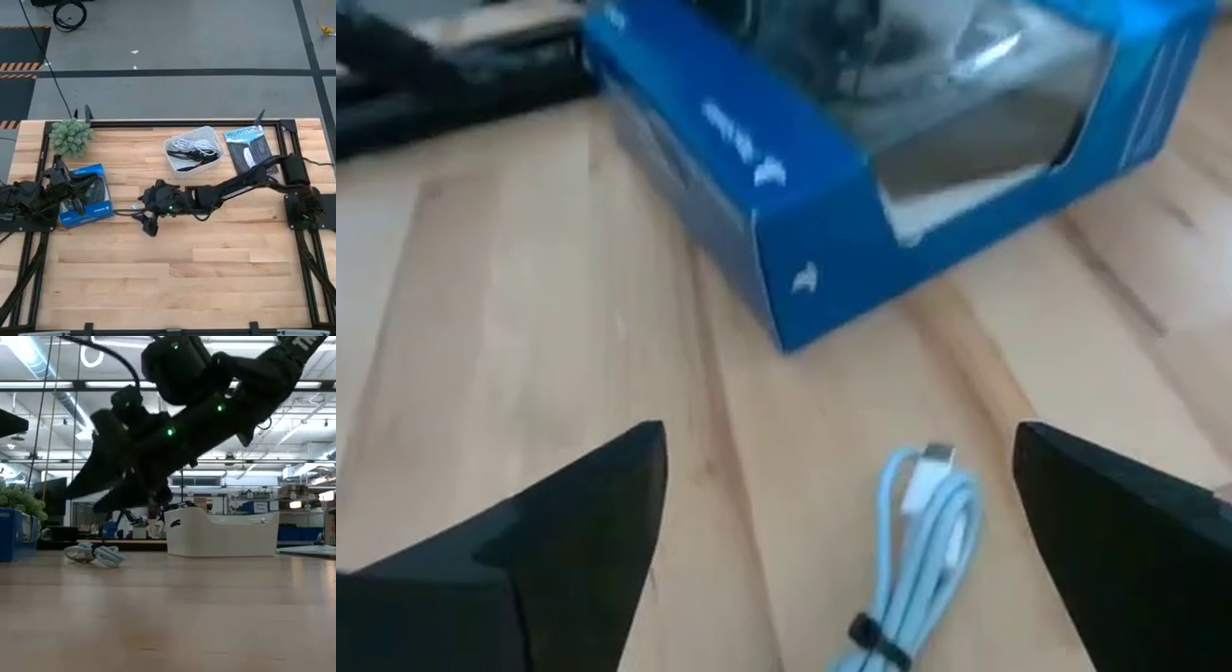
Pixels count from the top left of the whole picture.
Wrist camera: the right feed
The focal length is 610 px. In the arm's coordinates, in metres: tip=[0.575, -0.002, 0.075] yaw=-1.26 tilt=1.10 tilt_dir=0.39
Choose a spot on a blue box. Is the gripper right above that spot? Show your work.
Blue box: at (891, 129)
Where the gripper would land: (867, 584)
Offset right in the image ≈ 0.021 m
Offset up in the image ≈ 0.119 m
Image right, in the arm's axes = (cos(yaw), sin(yaw)) = (cos(-1.26), sin(-1.26)) = (0.306, -0.952)
Image up, in the arm's axes = (-sin(yaw), cos(yaw)) = (0.952, 0.306)
Move = offset right · image right + offset up · image up = 0.021 · (0.306, -0.952) + 0.119 · (0.952, 0.306) = (0.120, 0.016) m
New position = tip + move = (0.575, -0.002) + (0.120, 0.016) = (0.695, 0.014) m
Length of the move = √(0.120² + 0.016²) = 0.121 m
Lined up (within 0.02 m)? 0.121 ≥ 0.02, so no
